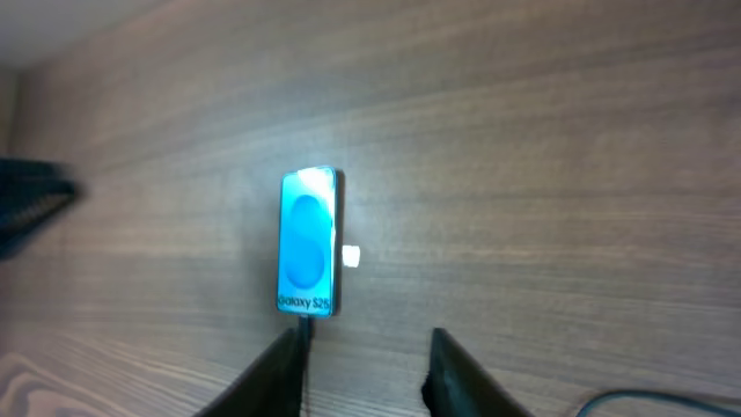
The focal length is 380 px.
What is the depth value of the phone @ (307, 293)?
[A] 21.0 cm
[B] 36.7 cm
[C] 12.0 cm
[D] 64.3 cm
B
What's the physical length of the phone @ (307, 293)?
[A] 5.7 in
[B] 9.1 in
A
